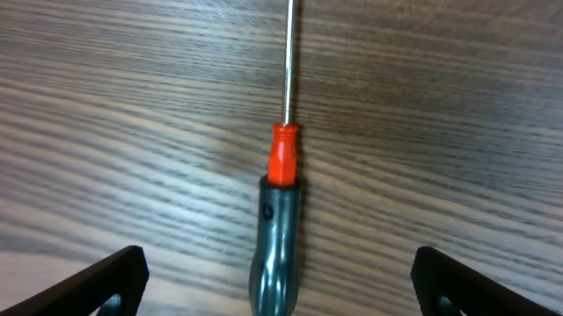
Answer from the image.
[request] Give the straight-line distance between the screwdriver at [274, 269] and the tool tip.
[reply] 0.03 m
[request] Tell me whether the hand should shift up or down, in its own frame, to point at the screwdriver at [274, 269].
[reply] down
